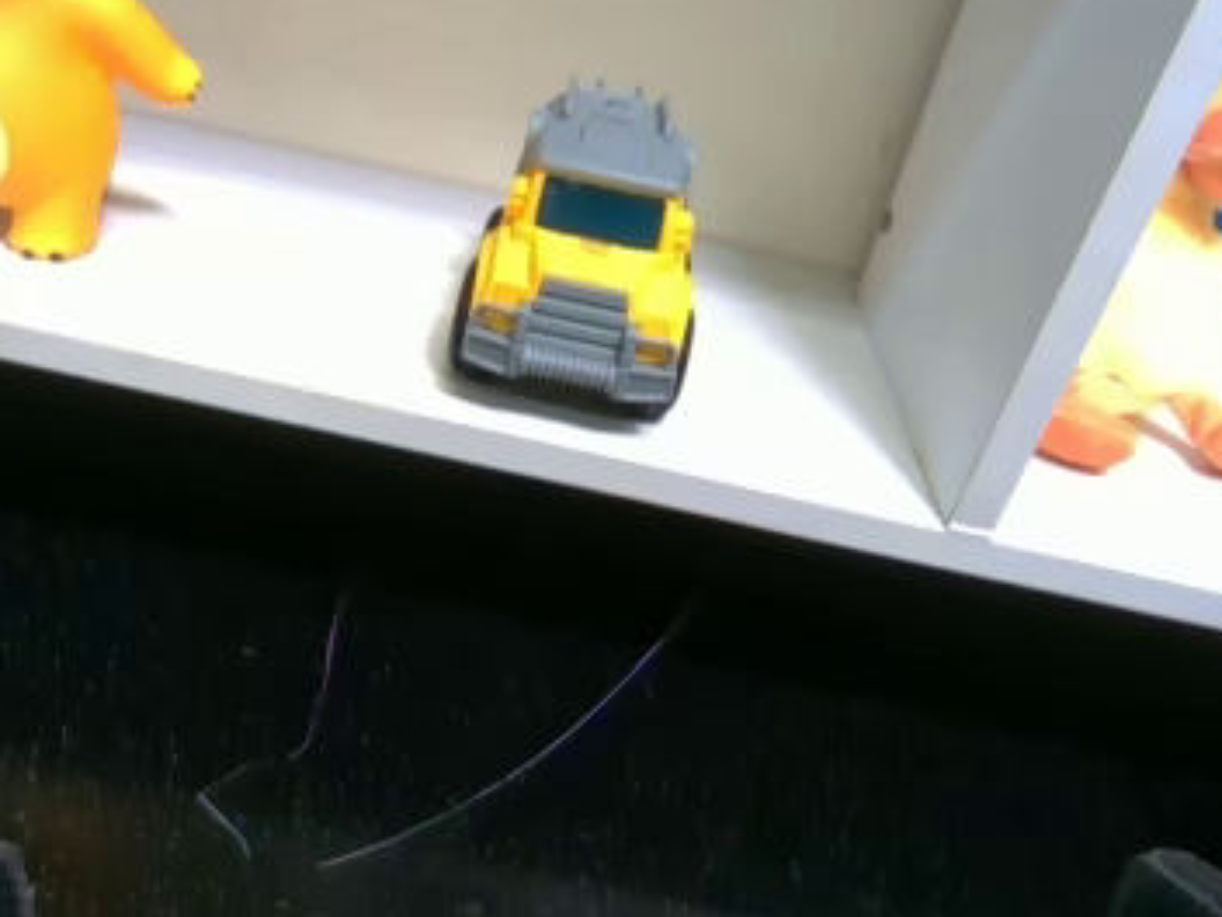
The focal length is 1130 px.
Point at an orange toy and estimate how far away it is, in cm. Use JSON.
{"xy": [12, 29], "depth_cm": 28.6}
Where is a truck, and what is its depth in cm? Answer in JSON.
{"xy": [574, 310], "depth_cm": 27.0}
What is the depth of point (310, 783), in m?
0.303
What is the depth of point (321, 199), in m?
0.403
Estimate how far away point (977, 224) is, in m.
0.315
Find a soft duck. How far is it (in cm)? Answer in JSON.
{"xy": [1168, 317], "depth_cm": 33.5}
